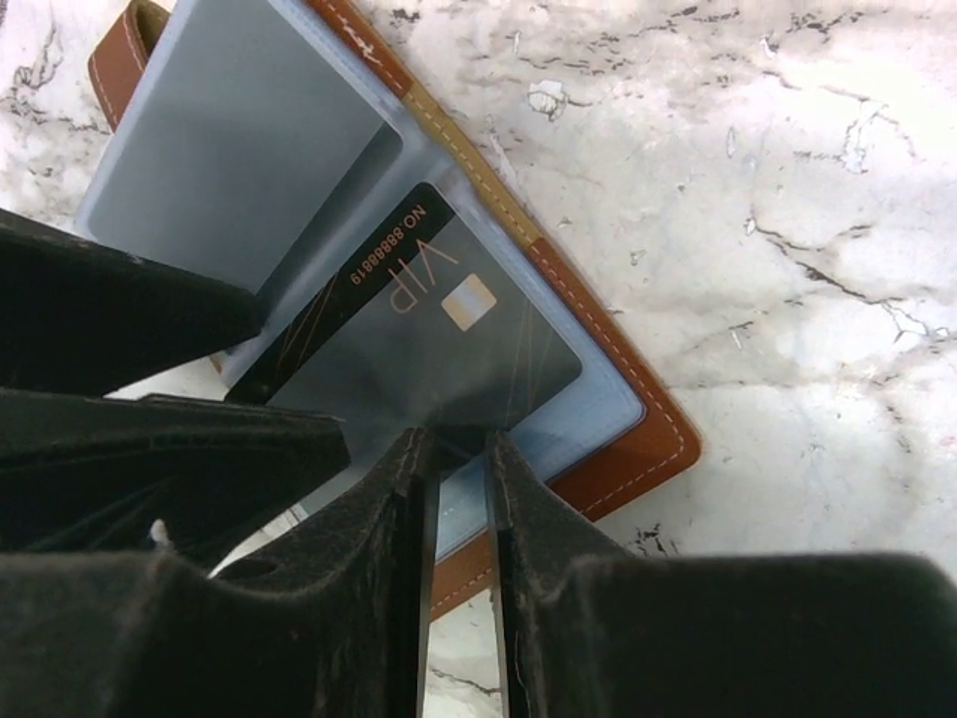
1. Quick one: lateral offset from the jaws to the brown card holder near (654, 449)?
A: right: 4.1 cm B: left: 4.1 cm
A
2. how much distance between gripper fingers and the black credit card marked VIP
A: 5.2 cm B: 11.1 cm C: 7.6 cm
A
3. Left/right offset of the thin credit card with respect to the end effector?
Left: 0.9 cm.
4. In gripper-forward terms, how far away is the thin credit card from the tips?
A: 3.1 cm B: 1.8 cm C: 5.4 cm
B
